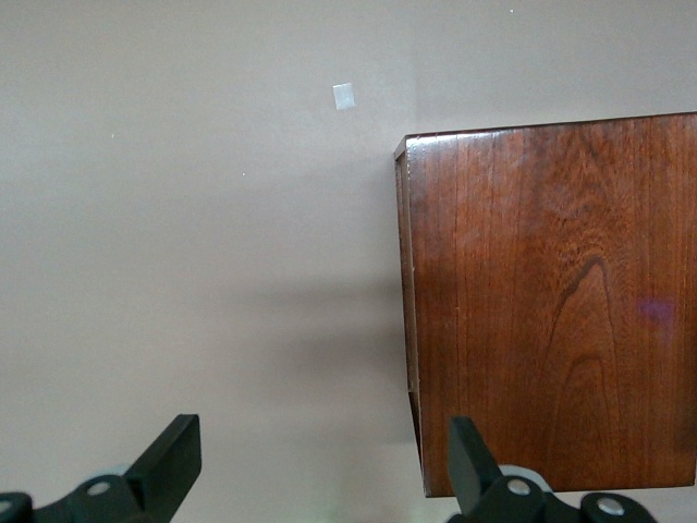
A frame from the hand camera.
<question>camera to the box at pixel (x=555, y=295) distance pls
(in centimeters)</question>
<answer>36.4cm</answer>
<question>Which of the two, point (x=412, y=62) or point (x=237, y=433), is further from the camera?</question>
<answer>Point (x=237, y=433)</answer>
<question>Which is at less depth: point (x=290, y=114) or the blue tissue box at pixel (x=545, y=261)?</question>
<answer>Not in view</answer>
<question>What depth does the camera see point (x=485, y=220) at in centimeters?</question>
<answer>35.4cm</answer>
